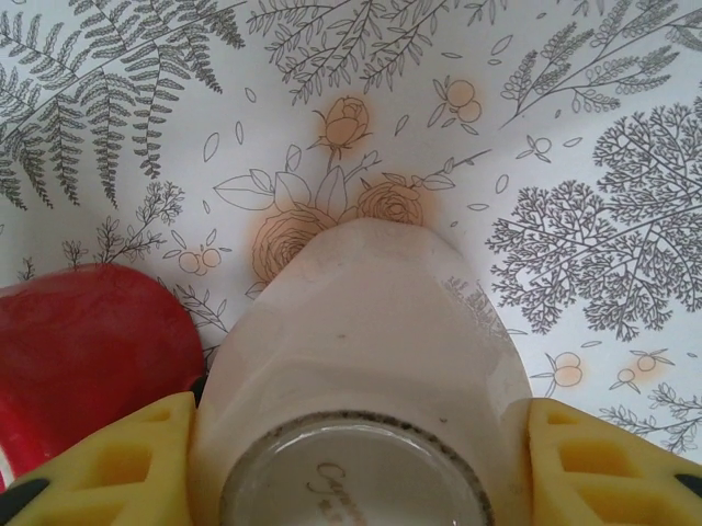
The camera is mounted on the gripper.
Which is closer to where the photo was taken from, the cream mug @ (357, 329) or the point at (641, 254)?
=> The cream mug @ (357, 329)
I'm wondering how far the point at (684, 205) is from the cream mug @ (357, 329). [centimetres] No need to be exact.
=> 15 centimetres
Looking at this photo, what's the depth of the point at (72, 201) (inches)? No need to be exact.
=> 7 inches
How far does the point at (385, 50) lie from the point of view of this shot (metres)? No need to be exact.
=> 0.16 metres
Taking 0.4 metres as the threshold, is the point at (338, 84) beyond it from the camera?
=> Nope
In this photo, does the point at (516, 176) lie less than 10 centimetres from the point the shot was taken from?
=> Nope
